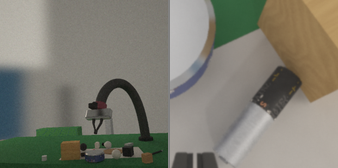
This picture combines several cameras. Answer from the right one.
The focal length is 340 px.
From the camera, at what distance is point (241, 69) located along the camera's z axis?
9.00 inches

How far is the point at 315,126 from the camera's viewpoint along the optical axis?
0.228 metres

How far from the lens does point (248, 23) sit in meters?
0.236

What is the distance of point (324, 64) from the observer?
7.17 inches

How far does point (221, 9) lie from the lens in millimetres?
235
